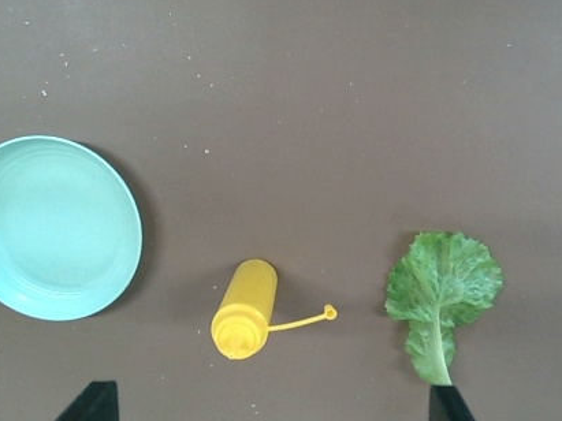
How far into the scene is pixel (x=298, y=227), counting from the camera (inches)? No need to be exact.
Roughly 22 in
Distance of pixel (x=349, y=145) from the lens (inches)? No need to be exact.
Roughly 21 in
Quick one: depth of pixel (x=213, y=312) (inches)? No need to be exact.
Roughly 23 in
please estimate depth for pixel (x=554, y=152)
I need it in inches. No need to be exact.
Roughly 21 in
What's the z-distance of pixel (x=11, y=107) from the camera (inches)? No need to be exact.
Roughly 22 in
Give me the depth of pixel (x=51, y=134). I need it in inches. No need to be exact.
Roughly 22 in
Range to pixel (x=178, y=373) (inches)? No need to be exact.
Roughly 24 in
